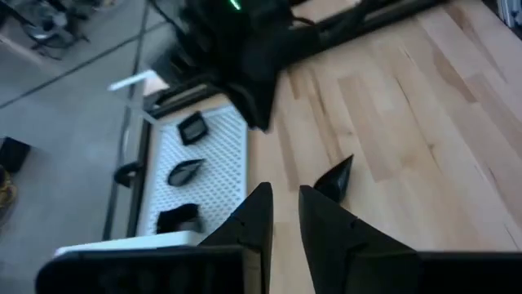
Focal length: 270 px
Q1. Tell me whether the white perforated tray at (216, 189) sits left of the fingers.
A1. Yes.

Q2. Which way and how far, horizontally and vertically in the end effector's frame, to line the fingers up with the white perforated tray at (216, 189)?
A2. Move 0.099 meters left and 0.184 meters down.

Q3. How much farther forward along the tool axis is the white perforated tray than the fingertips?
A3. Still 0.344 meters.

